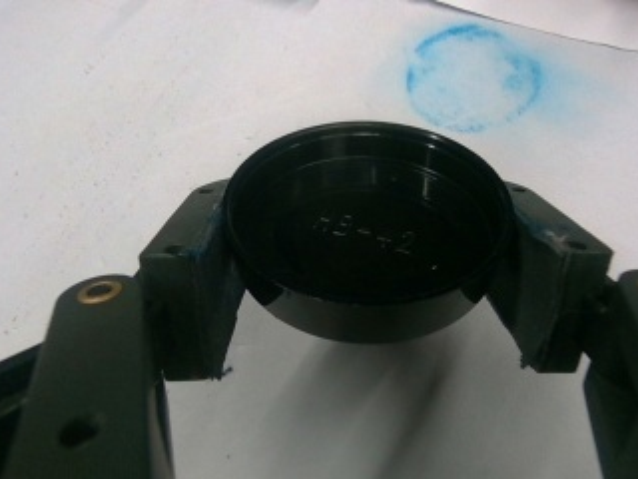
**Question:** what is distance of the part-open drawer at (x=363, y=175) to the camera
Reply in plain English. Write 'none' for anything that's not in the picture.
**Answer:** none

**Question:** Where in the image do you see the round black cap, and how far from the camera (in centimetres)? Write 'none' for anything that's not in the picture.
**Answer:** (x=367, y=234), 10.2 cm

